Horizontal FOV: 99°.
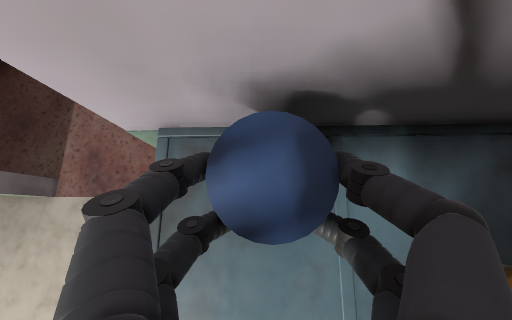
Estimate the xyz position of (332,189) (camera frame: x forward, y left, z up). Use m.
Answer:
(0.110, -0.038, -0.015)

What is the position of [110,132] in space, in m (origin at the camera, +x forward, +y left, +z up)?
(1.592, 1.049, 0.198)

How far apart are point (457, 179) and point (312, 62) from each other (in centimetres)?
17.6

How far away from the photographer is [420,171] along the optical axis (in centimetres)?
19.5

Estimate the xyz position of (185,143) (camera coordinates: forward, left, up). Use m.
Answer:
(0.212, 0.068, 0.016)

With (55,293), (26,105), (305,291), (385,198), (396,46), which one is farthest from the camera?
(26,105)

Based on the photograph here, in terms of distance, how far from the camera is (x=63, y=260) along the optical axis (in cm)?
141.1

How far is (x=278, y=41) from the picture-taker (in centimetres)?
10.5

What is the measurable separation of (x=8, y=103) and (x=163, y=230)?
2396mm

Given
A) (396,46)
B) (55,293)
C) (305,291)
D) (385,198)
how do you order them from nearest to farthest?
1. (385,198)
2. (396,46)
3. (305,291)
4. (55,293)

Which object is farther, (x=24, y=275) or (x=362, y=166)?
(x=24, y=275)

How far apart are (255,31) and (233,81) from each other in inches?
1.66

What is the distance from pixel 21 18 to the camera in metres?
0.09

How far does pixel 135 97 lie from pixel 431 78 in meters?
0.19

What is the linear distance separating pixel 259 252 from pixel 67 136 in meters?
1.99

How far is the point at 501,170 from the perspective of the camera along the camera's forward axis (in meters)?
0.19

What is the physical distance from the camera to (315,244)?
0.19 metres

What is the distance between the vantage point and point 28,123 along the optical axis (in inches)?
64.60

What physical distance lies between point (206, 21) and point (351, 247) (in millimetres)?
123

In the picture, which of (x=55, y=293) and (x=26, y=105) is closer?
(x=55, y=293)

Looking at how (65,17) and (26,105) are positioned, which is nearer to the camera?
(65,17)

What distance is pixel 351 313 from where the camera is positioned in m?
0.17

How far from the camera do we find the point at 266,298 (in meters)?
0.18
